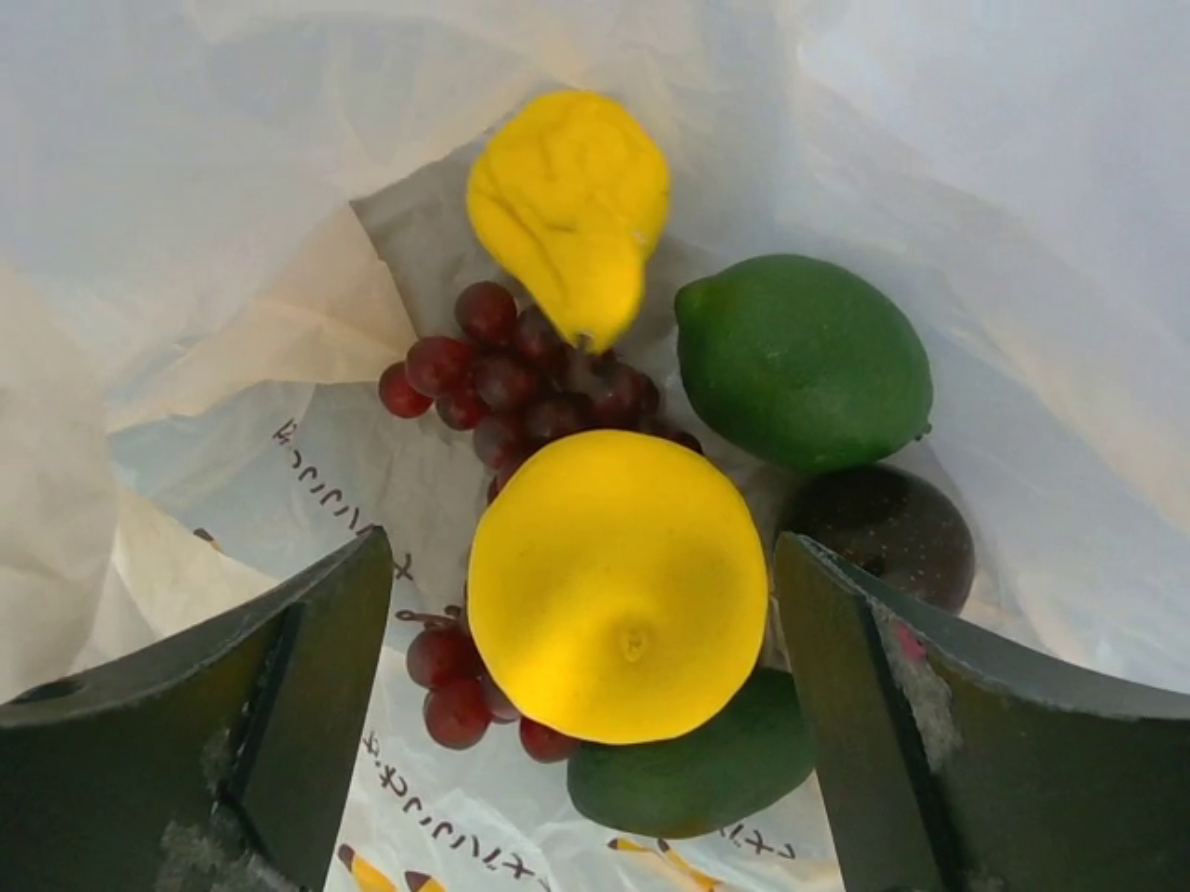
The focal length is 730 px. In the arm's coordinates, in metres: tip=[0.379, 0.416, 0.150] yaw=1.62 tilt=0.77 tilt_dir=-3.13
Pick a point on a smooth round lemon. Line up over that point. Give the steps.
Smooth round lemon: at (618, 586)
Going straight down, the gripper lands at: (581, 539)
Error right in the picture ~ 0.007 m
Error up in the picture ~ -0.010 m
Picture right, in the arm's axes = (cos(yaw), sin(yaw)) = (cos(1.62), sin(1.62)) = (-0.049, 0.999)
Picture up, in the arm's axes = (-sin(yaw), cos(yaw)) = (-0.999, -0.049)
Move = error right * picture right + error up * picture up = 0.007 * (-0.049, 0.999) + (-0.010) * (-0.999, -0.049) = (0.010, 0.007) m
Goal = tip + move = (0.379, 0.416) + (0.010, 0.007) = (0.389, 0.423) m
Length of the move = sqrt(0.010**2 + 0.007**2) = 0.012 m
Already lined up (within 0.02 m)? 0.012 < 0.02, so yes
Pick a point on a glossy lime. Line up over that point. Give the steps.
Glossy lime: at (804, 359)
Going straight down, the gripper lands at: (581, 539)
Error right in the picture ~ 0.068 m
Error up in the picture ~ 0.040 m
Picture right, in the arm's axes = (cos(yaw), sin(yaw)) = (cos(1.62), sin(1.62)) = (-0.049, 0.999)
Picture up, in the arm's axes = (-sin(yaw), cos(yaw)) = (-0.999, -0.049)
Move = error right * picture right + error up * picture up = 0.068 * (-0.049, 0.999) + 0.040 * (-0.999, -0.049) = (-0.043, 0.066) m
Goal = tip + move = (0.379, 0.416) + (-0.043, 0.066) = (0.336, 0.482) m
Length of the move = sqrt((-0.043)**2 + 0.066**2) = 0.079 m
Already lined up (within 0.02 m)? 0.079 >= 0.02, so no
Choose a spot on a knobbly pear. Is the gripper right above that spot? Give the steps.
Knobbly pear: at (568, 196)
Going straight down, the gripper lands at: (581, 539)
Error right in the picture ~ -0.002 m
Error up in the picture ~ 0.086 m
Picture right, in the arm's axes = (cos(yaw), sin(yaw)) = (cos(1.62), sin(1.62)) = (-0.049, 0.999)
Picture up, in the arm's axes = (-sin(yaw), cos(yaw)) = (-0.999, -0.049)
Move = error right * picture right + error up * picture up = -0.002 * (-0.049, 0.999) + 0.086 * (-0.999, -0.049) = (-0.086, -0.006) m
Goal = tip + move = (0.379, 0.416) + (-0.086, -0.006) = (0.293, 0.410) m
Length of the move = sqrt((-0.086)**2 + (-0.006)**2) = 0.086 m
Lined up (within 0.02 m)? 0.086 >= 0.02, so no
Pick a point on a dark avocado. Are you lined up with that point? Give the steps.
Dark avocado: at (889, 530)
Going straight down, the gripper lands at: (581, 539)
Error right in the picture ~ 0.096 m
Error up in the picture ~ -0.013 m
Picture right, in the arm's axes = (cos(yaw), sin(yaw)) = (cos(1.62), sin(1.62)) = (-0.049, 0.999)
Picture up, in the arm's axes = (-sin(yaw), cos(yaw)) = (-0.999, -0.049)
Move = error right * picture right + error up * picture up = 0.096 * (-0.049, 0.999) + (-0.013) * (-0.999, -0.049) = (0.008, 0.097) m
Goal = tip + move = (0.379, 0.416) + (0.008, 0.097) = (0.387, 0.513) m
Length of the move = sqrt(0.008**2 + 0.097**2) = 0.097 m
Lined up (within 0.02 m)? 0.097 >= 0.02, so no
